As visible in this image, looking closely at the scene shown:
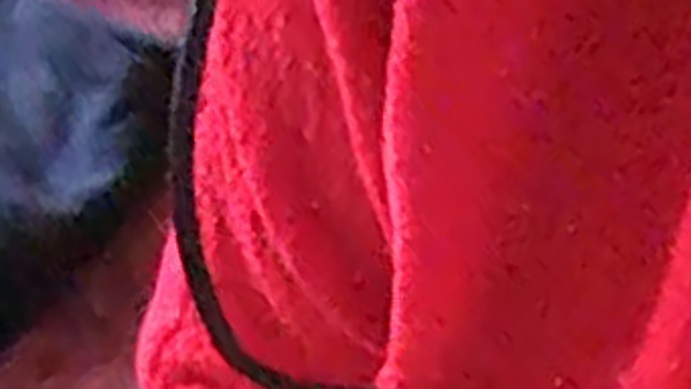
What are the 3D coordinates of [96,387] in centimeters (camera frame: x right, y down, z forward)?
(-13.8, 10.8, 76.6)

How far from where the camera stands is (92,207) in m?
0.81

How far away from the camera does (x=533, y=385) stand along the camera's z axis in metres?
0.33

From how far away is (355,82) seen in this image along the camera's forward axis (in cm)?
27.8

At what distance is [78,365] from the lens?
0.78 metres

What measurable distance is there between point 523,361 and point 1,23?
645 mm

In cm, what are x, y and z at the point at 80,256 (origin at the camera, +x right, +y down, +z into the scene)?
(-15.5, 3.6, 80.7)

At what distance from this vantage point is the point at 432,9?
0.25 meters

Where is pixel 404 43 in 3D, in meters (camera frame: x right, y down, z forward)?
(0.011, -0.028, 0.258)

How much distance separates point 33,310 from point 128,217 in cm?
7.8

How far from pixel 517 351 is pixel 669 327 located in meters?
0.06

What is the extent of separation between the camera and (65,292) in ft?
2.63

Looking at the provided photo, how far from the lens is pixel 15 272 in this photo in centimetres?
80.0

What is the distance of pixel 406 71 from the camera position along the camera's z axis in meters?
0.26

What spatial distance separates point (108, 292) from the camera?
0.80 m
